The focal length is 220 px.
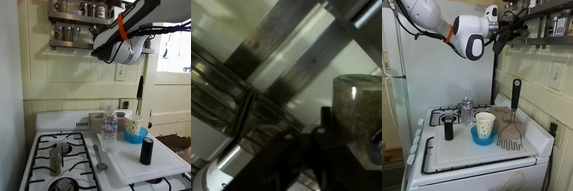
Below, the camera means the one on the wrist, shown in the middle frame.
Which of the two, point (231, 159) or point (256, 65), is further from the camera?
point (256, 65)

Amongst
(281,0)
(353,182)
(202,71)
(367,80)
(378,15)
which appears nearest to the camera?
(353,182)

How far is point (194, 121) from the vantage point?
0.134 metres

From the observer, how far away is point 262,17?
0.188 meters

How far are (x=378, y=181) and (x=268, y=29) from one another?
0.152 meters

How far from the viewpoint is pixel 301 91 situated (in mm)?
219

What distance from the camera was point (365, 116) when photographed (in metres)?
0.126

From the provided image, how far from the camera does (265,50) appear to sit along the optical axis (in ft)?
0.654

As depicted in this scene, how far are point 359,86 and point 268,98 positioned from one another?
114 millimetres

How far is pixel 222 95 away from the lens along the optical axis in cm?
17.9

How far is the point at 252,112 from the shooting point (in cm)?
18.5

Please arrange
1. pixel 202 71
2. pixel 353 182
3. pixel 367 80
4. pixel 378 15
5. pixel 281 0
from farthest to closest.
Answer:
pixel 202 71 → pixel 281 0 → pixel 367 80 → pixel 378 15 → pixel 353 182

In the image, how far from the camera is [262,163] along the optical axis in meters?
0.097

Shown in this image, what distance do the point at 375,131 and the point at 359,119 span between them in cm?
1.4

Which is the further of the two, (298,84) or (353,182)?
(298,84)

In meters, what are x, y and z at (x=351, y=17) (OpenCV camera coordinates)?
(0.034, -0.041, 0.108)

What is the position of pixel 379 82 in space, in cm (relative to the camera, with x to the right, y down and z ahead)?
(6.0, -0.8, 13.1)

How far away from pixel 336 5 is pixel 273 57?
0.346 feet

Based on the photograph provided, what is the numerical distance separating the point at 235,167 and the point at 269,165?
65mm

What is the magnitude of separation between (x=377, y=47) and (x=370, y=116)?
1.63 inches

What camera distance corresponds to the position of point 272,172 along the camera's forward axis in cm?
9.5

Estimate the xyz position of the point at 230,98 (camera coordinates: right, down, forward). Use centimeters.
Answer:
(-4.6, 0.2, 18.8)

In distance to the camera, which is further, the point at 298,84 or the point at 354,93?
the point at 298,84
